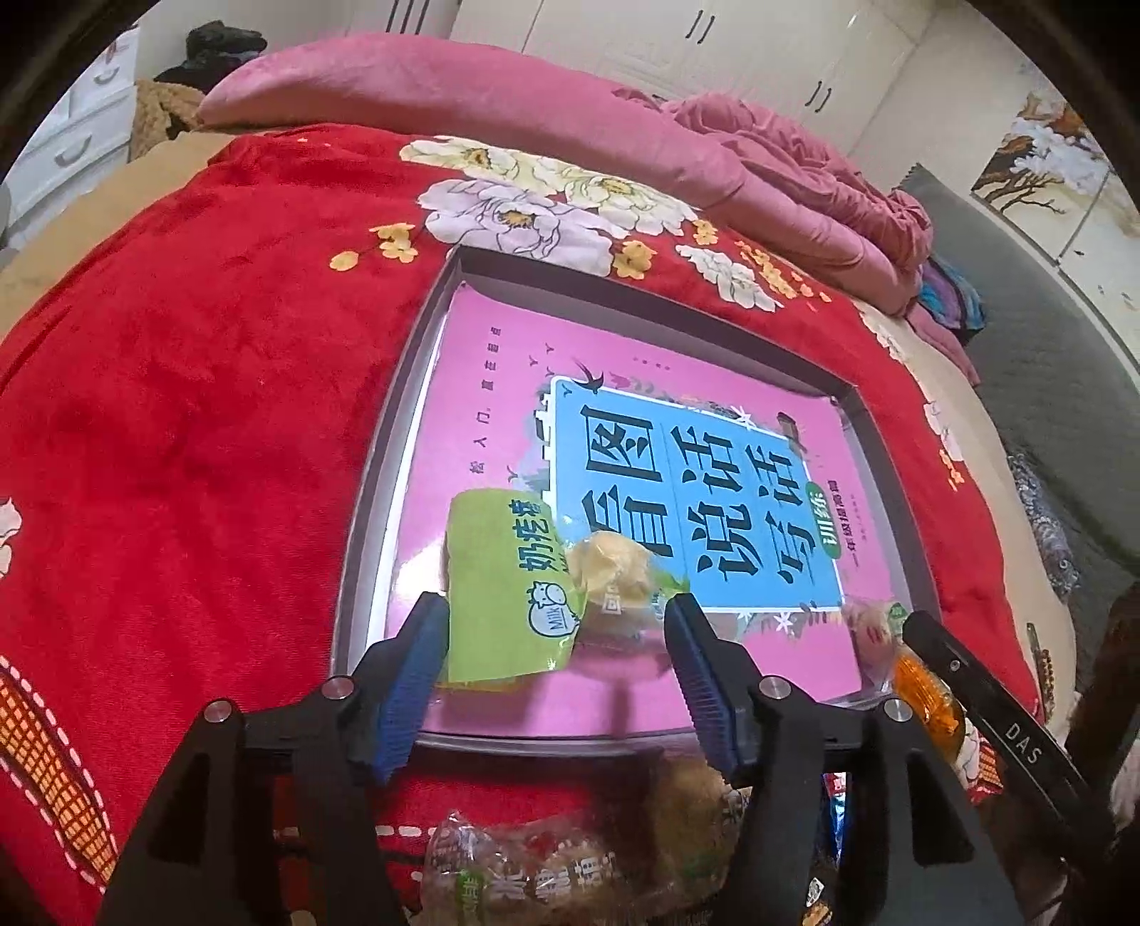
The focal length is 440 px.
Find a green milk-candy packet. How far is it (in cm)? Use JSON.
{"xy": [516, 602], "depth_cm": 11.4}
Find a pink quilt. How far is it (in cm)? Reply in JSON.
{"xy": [861, 239], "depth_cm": 58.4}
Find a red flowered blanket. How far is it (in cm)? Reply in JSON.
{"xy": [192, 397], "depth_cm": 13.9}
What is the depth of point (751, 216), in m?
0.502
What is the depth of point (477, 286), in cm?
22.1
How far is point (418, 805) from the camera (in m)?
0.101
